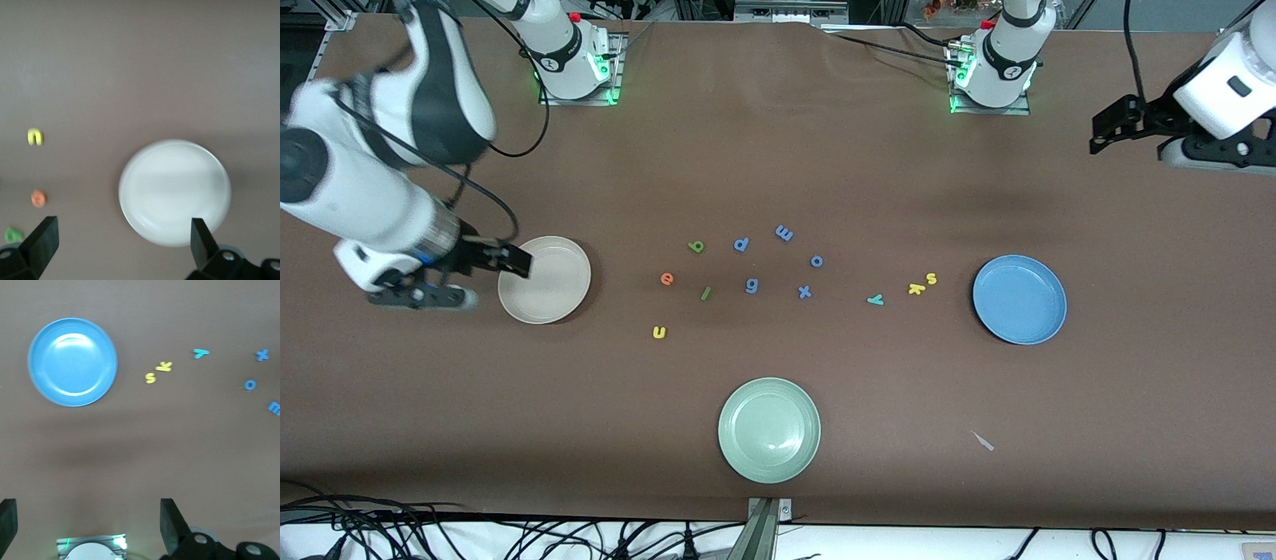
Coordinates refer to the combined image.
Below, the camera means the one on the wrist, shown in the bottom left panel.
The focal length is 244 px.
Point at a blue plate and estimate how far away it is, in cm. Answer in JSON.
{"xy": [72, 362], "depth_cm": 56.6}
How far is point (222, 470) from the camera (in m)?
0.652
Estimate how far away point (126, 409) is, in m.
0.603
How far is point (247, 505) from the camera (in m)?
0.680
